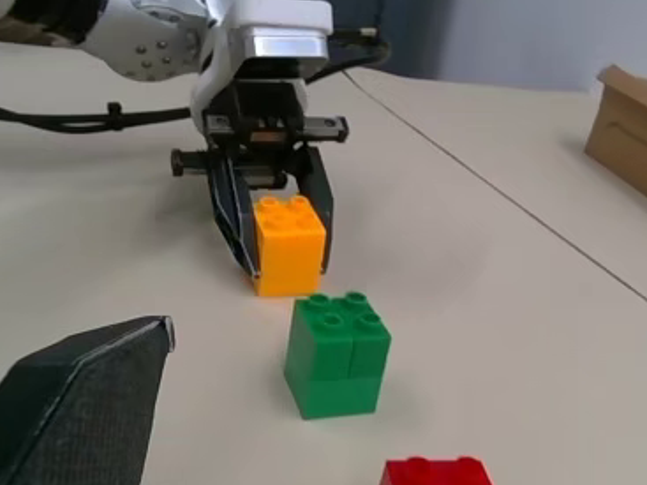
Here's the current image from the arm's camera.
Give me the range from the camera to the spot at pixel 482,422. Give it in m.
0.274 m from the camera.
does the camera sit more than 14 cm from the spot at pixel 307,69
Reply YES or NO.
YES
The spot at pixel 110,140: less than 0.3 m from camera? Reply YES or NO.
NO
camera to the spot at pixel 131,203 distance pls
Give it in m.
About 0.412 m.
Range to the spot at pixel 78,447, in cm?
About 7.1 cm.
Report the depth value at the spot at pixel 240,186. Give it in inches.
13.8 in, roughly.
